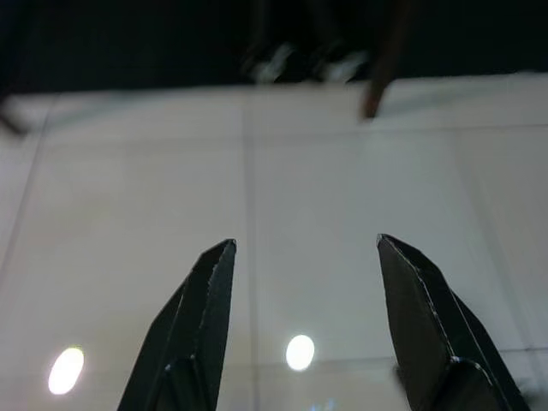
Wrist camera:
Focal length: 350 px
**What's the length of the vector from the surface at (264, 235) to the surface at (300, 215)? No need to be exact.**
About 98 mm apart.

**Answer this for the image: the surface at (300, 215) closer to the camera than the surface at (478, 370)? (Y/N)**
N.

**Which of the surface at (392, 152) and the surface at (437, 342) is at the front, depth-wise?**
I'd say the surface at (437, 342).

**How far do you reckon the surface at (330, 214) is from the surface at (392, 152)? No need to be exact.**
I'd say 237 mm.

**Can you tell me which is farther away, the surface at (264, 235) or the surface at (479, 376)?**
The surface at (264, 235) is more distant.

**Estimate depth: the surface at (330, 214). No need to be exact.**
Close to 813 mm.

